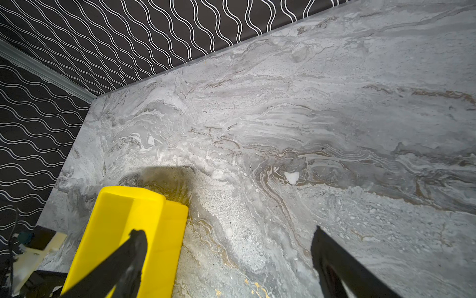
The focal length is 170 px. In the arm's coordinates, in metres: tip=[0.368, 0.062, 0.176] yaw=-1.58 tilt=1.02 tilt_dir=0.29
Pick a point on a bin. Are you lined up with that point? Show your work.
Bin: at (134, 219)
Going straight down, the gripper lands at: (282, 238)
Gap right in the image: about -0.306 m
Gap up in the image: about 0.036 m
Image right, in the arm's axes = (cos(yaw), sin(yaw)) = (cos(-1.58), sin(-1.58)) = (-0.009, -1.000)
Image up, in the arm's axes = (-sin(yaw), cos(yaw)) = (1.000, -0.009)
Move = gap right * image right + gap up * image up = -0.306 * (-0.009, -1.000) + 0.036 * (1.000, -0.009) = (0.039, 0.306) m
New position = tip + move = (0.368, 0.062) + (0.039, 0.306) = (0.407, 0.368) m
Distance to move = sqrt(0.039^2 + 0.306^2) = 0.308 m
Lined up (within 0.02 m)? 0.308 >= 0.02, so no
